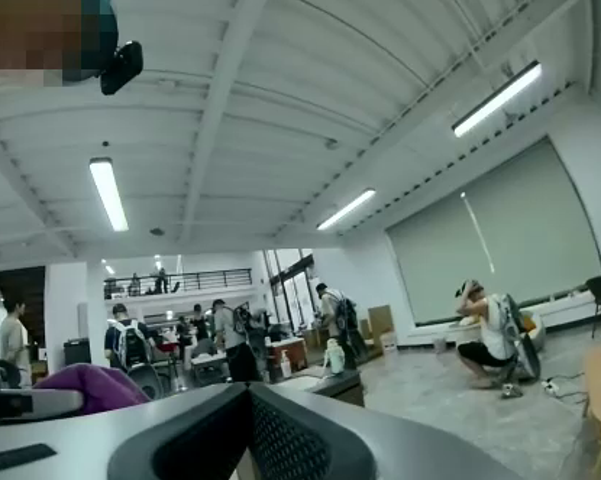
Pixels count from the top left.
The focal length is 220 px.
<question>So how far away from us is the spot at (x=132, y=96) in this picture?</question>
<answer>Its depth is about 119.9 centimetres.</answer>
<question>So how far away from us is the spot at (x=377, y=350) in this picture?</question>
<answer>Its depth is about 423.2 centimetres.</answer>
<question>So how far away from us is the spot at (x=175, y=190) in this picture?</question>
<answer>Its depth is about 233.9 centimetres.</answer>
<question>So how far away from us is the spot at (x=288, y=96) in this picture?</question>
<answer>Its depth is about 177.1 centimetres.</answer>
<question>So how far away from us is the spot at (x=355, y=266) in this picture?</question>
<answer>Its depth is about 532.7 centimetres.</answer>
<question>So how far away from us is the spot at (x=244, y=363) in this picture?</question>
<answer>Its depth is about 263.0 centimetres.</answer>
